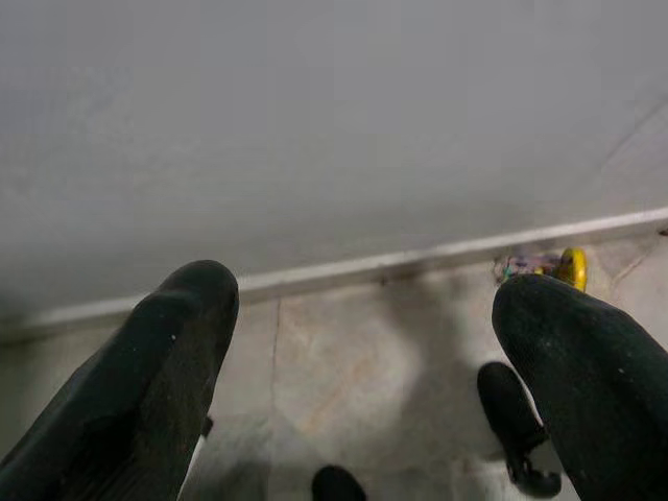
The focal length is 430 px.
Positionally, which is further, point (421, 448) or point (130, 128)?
point (421, 448)

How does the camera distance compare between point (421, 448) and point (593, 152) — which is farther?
point (421, 448)

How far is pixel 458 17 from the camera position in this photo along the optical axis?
0.22 meters

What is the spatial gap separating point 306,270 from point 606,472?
55.0 cm

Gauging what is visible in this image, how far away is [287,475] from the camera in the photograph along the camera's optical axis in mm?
606

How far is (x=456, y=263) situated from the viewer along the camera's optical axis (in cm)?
66.5

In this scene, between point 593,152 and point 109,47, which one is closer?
point 109,47

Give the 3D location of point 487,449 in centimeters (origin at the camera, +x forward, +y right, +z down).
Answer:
(61.5, 21.9, 29.3)

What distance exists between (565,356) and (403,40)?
198 mm

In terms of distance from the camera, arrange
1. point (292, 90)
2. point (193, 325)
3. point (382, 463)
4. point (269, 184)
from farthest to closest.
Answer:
point (382, 463) > point (269, 184) > point (292, 90) > point (193, 325)

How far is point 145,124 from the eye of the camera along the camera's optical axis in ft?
0.82

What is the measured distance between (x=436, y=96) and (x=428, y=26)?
0.194 feet

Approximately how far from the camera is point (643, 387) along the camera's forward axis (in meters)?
0.06

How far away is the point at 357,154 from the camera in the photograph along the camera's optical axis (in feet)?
1.06

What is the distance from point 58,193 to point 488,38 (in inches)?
11.81

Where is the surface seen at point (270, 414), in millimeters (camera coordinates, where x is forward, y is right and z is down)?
(631, -99, 248)

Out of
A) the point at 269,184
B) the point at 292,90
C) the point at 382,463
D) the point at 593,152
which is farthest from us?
the point at 382,463

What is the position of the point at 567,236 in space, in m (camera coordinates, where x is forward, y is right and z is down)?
(0.632, 0.343, -0.017)

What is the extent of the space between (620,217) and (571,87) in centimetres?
42.0

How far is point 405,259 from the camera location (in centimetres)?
62.3

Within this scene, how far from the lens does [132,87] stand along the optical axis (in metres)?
0.22

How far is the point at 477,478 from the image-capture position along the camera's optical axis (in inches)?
23.78
